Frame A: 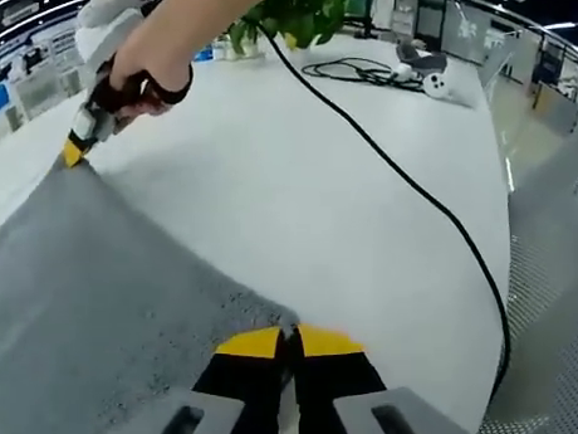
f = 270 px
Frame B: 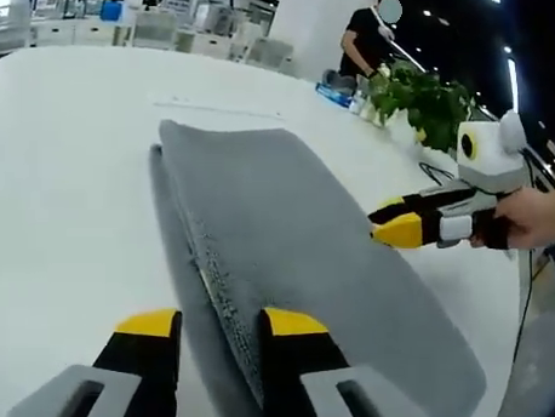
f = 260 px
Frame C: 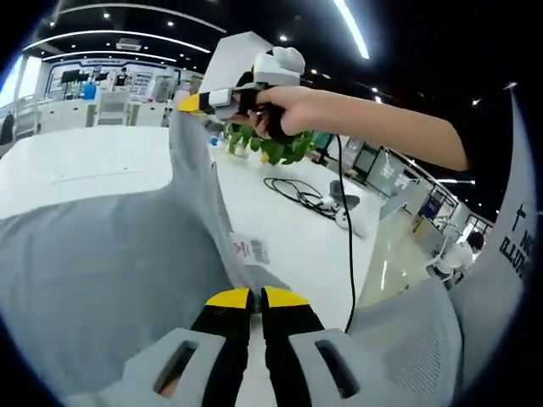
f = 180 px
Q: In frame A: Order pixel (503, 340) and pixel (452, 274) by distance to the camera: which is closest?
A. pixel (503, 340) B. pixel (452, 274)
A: A. pixel (503, 340)
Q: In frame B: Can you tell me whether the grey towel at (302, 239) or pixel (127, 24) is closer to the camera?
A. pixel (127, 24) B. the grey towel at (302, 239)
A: B. the grey towel at (302, 239)
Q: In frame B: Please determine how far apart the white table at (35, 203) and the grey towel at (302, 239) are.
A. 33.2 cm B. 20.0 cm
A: B. 20.0 cm
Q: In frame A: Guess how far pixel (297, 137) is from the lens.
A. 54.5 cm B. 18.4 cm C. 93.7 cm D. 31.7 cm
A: D. 31.7 cm
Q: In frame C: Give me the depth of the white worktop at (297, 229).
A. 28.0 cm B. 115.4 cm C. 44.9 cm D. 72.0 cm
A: C. 44.9 cm
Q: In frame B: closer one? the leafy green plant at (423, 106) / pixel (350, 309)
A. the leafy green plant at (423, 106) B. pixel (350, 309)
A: B. pixel (350, 309)
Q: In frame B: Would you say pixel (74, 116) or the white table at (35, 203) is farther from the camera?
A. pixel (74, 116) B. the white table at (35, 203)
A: A. pixel (74, 116)
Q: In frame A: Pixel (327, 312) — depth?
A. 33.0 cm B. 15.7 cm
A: B. 15.7 cm
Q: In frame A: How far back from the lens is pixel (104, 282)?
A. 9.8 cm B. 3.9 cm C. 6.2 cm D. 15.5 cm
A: D. 15.5 cm
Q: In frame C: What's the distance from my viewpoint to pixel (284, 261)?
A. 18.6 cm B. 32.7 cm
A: B. 32.7 cm
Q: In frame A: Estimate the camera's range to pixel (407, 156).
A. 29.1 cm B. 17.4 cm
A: A. 29.1 cm
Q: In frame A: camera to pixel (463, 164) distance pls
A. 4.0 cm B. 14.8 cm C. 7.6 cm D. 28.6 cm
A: D. 28.6 cm
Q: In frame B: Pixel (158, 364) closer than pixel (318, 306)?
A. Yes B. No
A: A. Yes
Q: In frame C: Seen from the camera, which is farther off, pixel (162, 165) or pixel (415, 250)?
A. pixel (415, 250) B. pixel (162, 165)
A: A. pixel (415, 250)
